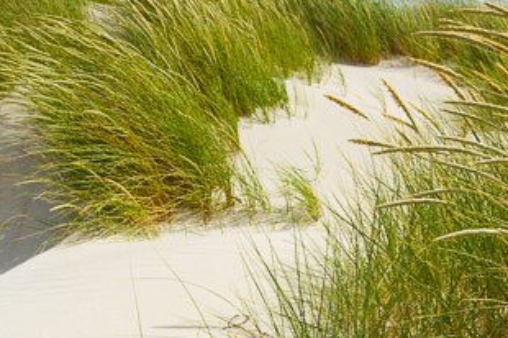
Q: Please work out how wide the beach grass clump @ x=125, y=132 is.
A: Side to side, the width of the beach grass clump @ x=125, y=132 is about 1.20 meters.
